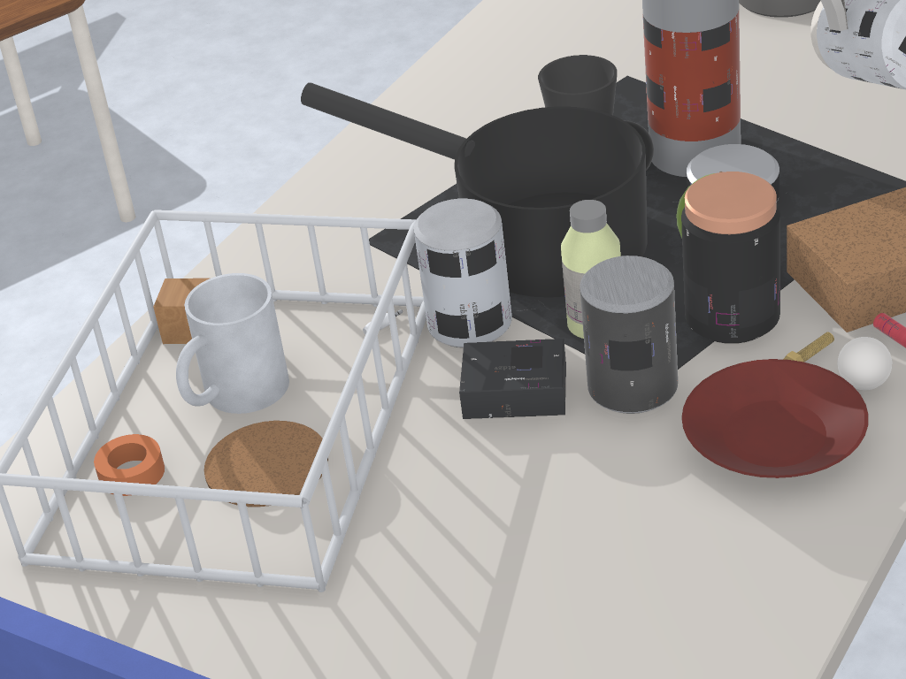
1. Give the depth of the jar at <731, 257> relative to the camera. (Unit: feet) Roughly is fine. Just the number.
5
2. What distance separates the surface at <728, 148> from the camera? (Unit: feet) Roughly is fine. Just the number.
6
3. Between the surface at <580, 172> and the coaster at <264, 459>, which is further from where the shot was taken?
surface at <580, 172>
